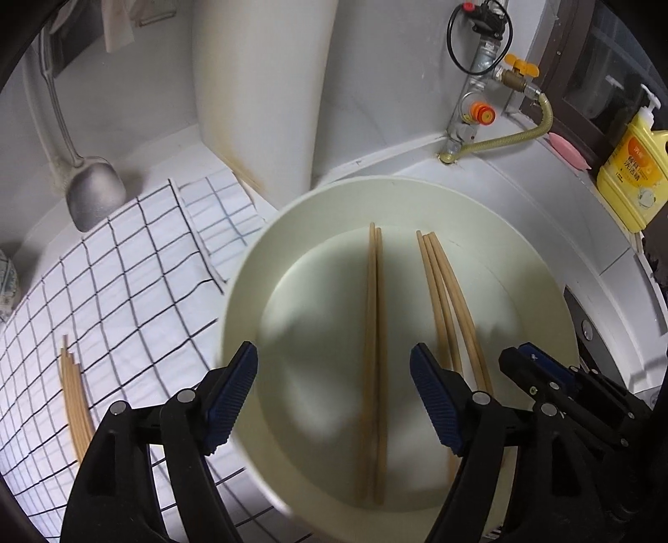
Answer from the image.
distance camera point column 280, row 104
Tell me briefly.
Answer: Maybe 17.8 centimeters.
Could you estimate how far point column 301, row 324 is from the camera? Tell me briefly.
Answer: About 19.4 centimeters.
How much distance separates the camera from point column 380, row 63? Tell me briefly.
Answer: About 18.2 centimeters from the camera.
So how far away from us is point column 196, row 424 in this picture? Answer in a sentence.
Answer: Its depth is about 6.3 centimeters.
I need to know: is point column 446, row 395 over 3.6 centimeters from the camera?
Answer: yep
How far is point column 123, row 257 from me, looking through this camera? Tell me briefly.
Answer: Around 22.2 centimeters.
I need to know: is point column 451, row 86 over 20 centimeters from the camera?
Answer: yep
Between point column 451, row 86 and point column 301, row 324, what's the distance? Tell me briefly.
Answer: About 40.2 centimeters, straight-line.
